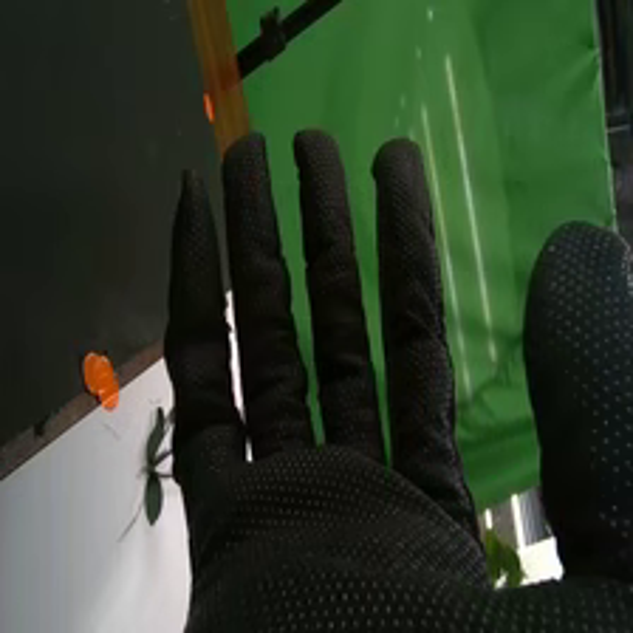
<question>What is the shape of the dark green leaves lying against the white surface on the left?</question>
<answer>Narrow, elongated ovals</answer>
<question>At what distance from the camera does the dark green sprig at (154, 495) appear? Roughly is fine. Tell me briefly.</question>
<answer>The camera is 20 cm from the dark green sprig at (154, 495).</answer>
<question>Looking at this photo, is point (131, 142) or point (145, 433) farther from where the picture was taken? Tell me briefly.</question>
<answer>point (131, 142)</answer>
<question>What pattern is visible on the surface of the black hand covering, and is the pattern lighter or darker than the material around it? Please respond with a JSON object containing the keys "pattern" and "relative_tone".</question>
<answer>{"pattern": "small dots", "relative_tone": "lighter"}</answer>
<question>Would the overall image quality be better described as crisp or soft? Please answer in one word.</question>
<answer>Soft</answer>
